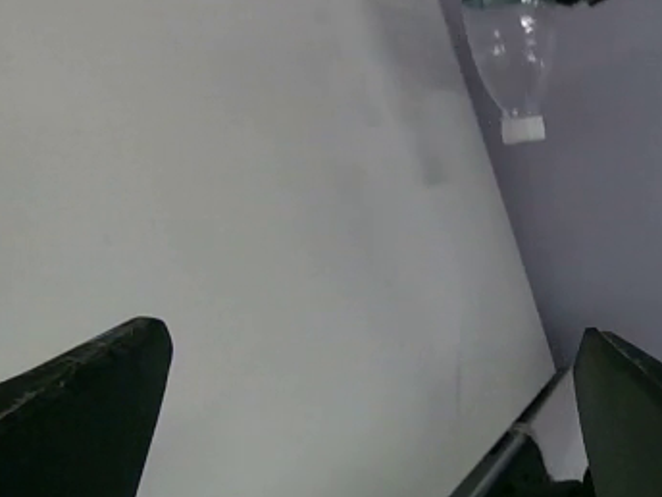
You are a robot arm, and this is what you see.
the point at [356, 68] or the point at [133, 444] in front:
point at [133, 444]
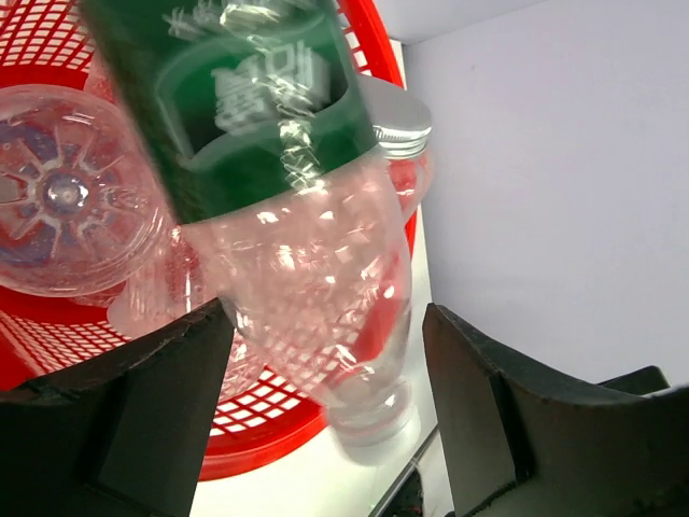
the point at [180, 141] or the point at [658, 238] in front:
point at [180, 141]
